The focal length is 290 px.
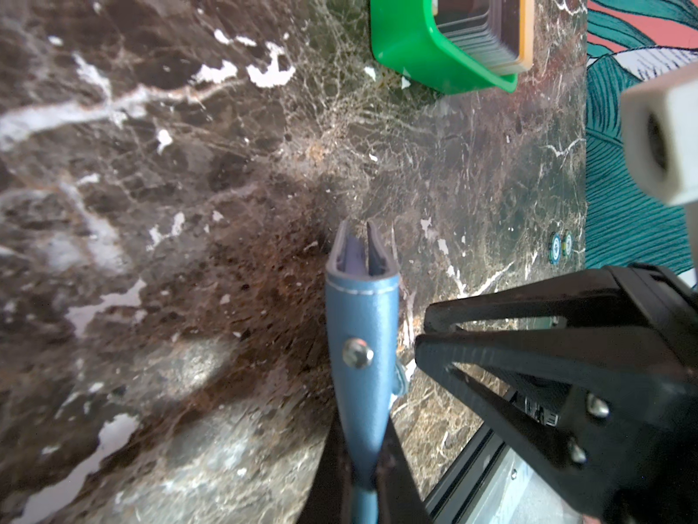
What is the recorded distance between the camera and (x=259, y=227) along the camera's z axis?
0.383ft

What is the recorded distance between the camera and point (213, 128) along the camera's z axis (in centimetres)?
10.4

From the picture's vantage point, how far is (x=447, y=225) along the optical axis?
0.20 metres

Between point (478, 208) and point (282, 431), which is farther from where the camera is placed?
point (478, 208)

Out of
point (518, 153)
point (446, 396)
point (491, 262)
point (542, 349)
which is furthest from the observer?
point (518, 153)

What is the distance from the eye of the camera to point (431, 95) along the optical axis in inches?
7.20

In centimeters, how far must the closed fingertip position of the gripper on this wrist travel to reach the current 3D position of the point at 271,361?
4.6

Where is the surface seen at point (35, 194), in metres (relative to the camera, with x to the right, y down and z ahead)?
(-0.080, -0.016, 0.078)

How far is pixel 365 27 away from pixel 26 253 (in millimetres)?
155

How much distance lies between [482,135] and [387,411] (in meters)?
0.23

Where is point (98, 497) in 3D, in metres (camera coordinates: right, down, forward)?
(-0.074, 0.065, 0.092)

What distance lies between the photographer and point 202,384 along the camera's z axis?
10.8 centimetres

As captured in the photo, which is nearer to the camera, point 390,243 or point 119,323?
point 119,323

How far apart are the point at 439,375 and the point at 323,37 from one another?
14.9cm

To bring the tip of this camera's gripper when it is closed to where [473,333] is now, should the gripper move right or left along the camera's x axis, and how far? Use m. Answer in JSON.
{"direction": "right", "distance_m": 0.048}

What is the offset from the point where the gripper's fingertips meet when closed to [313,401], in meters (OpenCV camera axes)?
(-0.019, 0.012, 0.044)

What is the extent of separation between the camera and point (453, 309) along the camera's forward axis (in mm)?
136

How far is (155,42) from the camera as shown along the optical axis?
9.1cm

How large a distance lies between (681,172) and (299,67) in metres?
0.13

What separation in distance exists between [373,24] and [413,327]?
0.518ft

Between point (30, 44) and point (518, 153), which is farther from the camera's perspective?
point (518, 153)

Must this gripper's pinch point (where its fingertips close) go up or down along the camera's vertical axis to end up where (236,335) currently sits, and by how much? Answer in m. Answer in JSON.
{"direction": "up", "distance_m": 0.022}

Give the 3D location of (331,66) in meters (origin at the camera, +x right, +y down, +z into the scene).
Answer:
(-0.008, -0.084, 0.133)

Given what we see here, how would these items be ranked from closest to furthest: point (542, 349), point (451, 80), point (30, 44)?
point (30, 44), point (542, 349), point (451, 80)

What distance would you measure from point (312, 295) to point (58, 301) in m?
0.08

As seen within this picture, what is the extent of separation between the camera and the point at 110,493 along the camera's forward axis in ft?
0.31

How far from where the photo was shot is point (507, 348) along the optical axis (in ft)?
0.35
